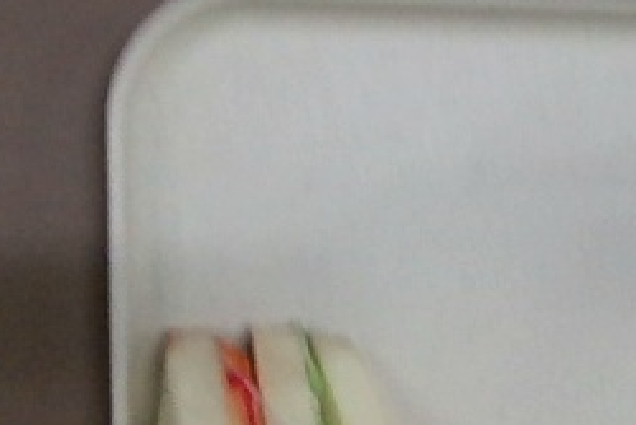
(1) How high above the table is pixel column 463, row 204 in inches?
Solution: 0.0 inches
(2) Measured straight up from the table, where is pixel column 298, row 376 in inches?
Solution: 0.7 inches
